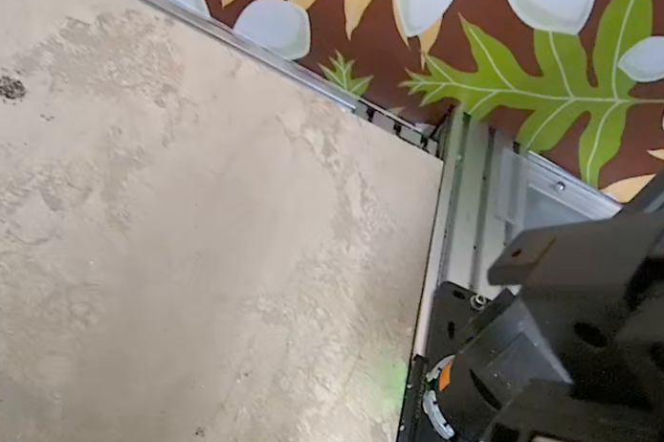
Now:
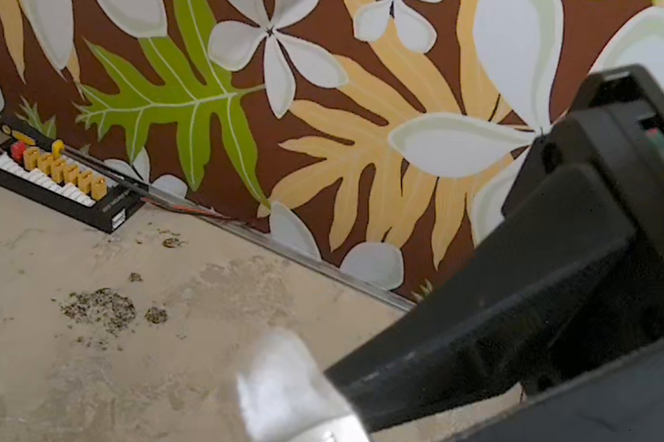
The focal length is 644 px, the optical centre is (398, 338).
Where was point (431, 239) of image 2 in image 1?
[345, 0]
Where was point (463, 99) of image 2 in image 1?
out of view
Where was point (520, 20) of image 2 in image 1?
out of view
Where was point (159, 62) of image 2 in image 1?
out of view
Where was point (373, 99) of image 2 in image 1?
out of view
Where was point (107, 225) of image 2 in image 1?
out of view
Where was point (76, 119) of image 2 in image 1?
out of view
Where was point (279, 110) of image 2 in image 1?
out of view
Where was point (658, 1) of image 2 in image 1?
out of view
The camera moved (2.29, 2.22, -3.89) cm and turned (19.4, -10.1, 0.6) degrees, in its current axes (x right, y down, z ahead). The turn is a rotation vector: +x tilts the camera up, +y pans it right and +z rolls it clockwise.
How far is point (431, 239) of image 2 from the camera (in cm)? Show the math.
Match in image 1: (345, 0)
Lens distortion: small, but non-square pixels can throw off triangulation
Estimated depth: about 68.3 cm
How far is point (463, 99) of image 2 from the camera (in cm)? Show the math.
Match in image 1: out of view, so can't triangulate
Estimated depth: about 58.4 cm
